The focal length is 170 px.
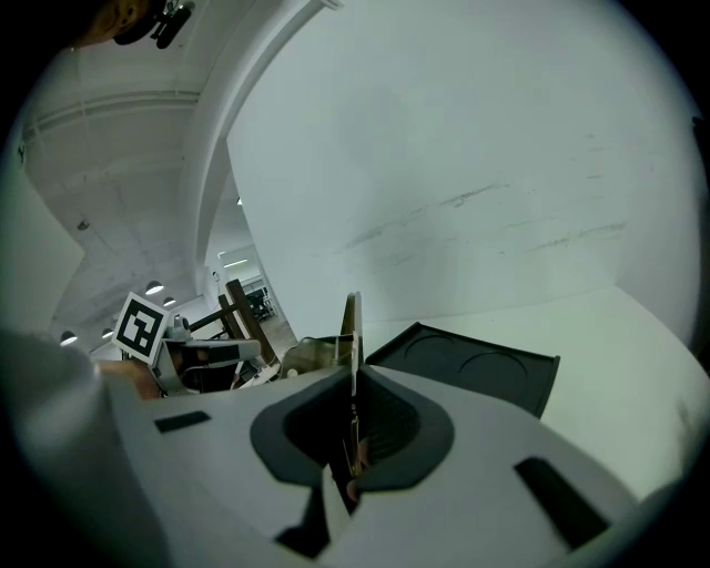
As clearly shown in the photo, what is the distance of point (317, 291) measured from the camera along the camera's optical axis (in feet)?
2.325

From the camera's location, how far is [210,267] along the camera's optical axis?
325.7 cm

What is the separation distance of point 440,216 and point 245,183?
101.9 centimetres

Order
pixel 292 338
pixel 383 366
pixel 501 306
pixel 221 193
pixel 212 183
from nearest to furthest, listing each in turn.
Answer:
pixel 383 366 → pixel 501 306 → pixel 212 183 → pixel 221 193 → pixel 292 338

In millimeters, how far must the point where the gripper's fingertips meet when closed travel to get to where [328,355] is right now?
17

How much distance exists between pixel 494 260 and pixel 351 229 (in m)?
0.400

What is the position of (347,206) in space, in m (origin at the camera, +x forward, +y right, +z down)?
(0.485, -0.028, -0.237)

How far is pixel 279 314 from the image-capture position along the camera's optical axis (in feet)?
14.188

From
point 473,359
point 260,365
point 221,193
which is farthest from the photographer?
point 260,365

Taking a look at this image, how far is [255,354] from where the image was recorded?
202 millimetres

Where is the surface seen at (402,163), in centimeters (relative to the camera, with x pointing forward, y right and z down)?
(35.5, 11.1, -29.9)

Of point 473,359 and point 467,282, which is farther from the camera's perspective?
point 467,282

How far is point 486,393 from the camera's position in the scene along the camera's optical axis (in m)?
0.139

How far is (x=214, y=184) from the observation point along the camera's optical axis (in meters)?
1.155

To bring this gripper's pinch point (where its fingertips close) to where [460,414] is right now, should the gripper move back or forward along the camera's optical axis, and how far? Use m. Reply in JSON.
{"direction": "back", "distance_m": 0.058}

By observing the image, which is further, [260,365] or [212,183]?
[260,365]

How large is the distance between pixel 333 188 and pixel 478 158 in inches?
15.97

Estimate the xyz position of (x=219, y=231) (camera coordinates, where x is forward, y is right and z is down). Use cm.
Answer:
(331.1, -335.1, -129.6)

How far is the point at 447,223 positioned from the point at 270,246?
31.90 inches

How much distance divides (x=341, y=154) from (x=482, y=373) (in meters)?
0.598

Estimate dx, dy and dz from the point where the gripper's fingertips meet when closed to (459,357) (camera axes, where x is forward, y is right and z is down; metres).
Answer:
(0.099, 0.152, 0.051)

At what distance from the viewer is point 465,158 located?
10.86 inches

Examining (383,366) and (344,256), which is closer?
(383,366)

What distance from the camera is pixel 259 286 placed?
4.386 m

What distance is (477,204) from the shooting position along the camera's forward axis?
0.302 metres

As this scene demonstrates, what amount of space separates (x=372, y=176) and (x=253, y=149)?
73.4 centimetres

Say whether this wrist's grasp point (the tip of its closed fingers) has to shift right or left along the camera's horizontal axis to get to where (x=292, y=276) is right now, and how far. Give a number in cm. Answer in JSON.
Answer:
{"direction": "left", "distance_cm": 30.7}
